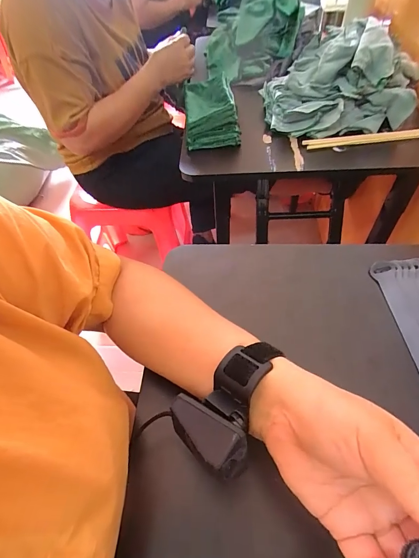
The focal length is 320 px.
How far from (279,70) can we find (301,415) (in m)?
0.773

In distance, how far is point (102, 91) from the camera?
658 mm

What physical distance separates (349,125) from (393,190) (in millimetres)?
148

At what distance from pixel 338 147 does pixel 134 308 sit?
1.612 feet

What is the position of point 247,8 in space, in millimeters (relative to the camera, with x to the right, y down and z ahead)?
(93, -654, 764)

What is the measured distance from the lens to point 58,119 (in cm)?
62.7

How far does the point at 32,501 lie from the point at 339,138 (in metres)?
0.655

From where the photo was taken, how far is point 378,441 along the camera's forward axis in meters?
0.174

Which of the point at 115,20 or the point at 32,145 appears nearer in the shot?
the point at 115,20

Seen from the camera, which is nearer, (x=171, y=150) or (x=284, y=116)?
(x=284, y=116)

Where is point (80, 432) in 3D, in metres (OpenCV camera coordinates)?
(-0.090, 0.107, 0.221)

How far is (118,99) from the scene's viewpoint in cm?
65.7

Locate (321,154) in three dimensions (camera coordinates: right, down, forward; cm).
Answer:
(20.2, -22.5, 57.0)

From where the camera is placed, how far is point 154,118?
79.0cm

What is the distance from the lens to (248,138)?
0.629 meters

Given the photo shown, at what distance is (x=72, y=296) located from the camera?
0.261m

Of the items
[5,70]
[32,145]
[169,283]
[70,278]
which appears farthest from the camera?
[5,70]

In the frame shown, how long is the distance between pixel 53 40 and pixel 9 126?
1.168m

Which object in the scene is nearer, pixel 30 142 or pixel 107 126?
pixel 107 126

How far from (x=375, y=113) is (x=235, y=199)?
0.884m

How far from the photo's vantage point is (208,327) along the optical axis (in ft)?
0.908

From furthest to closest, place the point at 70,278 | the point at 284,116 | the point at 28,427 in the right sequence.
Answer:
the point at 284,116 → the point at 70,278 → the point at 28,427

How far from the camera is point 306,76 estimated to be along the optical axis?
627 mm
